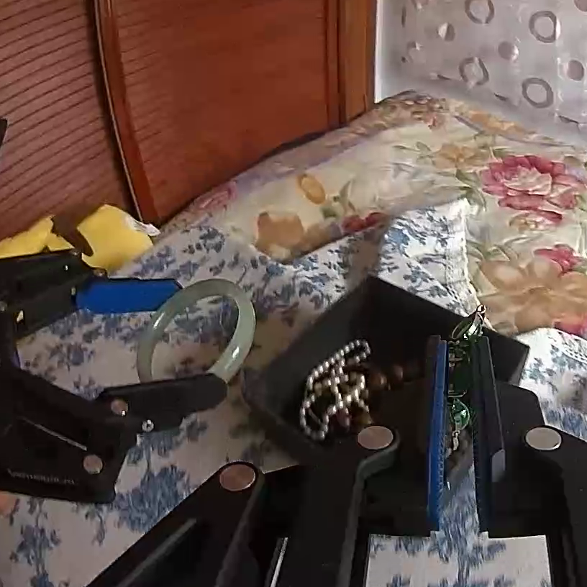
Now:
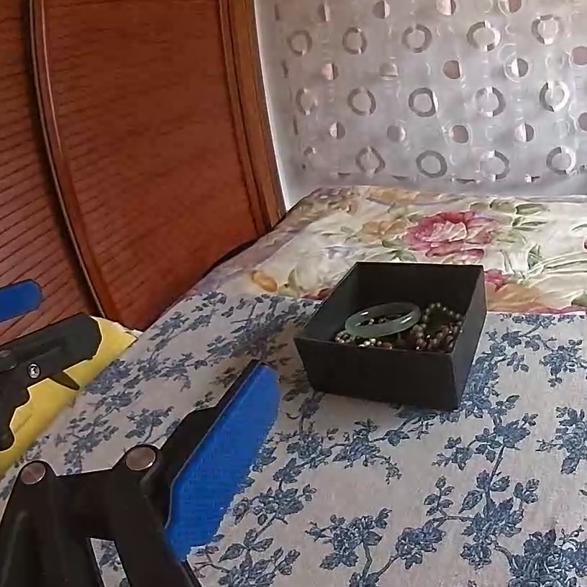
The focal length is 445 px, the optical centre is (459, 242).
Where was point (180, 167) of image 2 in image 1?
[252, 45]
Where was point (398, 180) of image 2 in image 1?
[499, 99]
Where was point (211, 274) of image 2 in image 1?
[259, 167]
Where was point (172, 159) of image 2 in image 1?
[244, 34]
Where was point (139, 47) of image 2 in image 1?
out of view
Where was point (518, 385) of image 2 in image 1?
hidden
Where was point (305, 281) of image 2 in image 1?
[358, 198]
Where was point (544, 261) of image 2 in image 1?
out of view
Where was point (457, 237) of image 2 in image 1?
[539, 190]
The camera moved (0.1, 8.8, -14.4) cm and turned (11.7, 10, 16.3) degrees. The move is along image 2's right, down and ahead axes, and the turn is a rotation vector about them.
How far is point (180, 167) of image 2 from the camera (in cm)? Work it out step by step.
Match in image 1: (252, 45)
Lens distortion: too large to triangulate
Estimated depth: about 104.0 cm
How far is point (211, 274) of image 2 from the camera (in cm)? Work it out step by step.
Match in image 1: (259, 167)
Lens distortion: too large to triangulate
Estimated depth: about 100.0 cm
